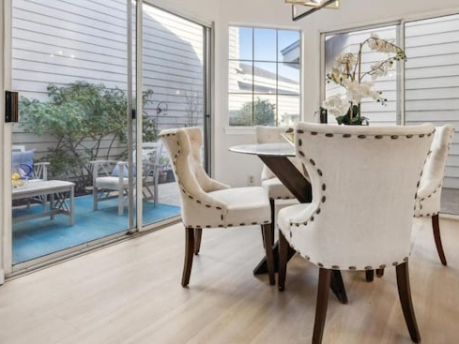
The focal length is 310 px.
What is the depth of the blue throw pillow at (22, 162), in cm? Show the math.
Endpoints: (24, 150), (24, 178)
Actual size ≈ 19.0 cm
Size in the image = 178 − 150 = 28 px
Depth = focal length × actual size ÷ size in the image = 310 × 19.0 ÷ 28 = 210.4 cm
